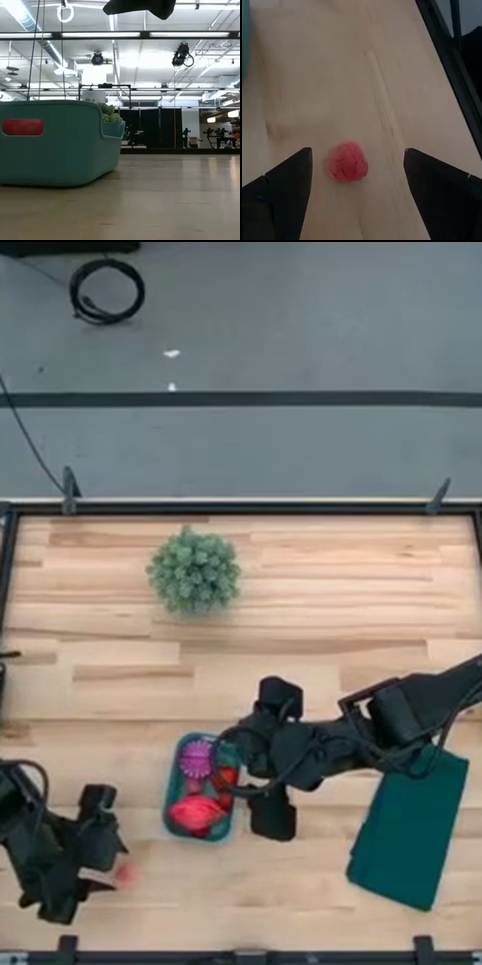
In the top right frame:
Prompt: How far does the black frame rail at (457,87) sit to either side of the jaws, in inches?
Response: right by 3.6

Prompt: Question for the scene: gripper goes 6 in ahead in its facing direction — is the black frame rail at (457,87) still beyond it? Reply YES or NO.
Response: NO

